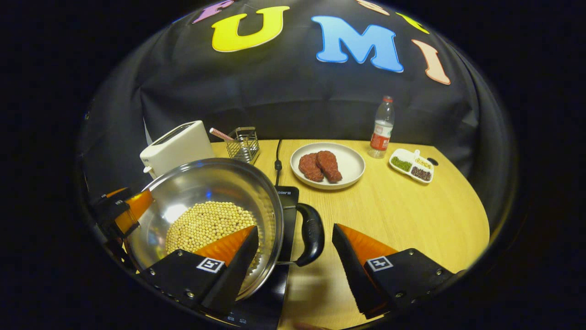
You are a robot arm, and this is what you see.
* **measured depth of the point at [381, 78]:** 38 cm
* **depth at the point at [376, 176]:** 37 cm
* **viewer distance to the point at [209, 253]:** 8 cm
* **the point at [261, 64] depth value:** 39 cm
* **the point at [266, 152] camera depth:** 49 cm
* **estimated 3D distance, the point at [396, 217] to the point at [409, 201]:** 8 cm
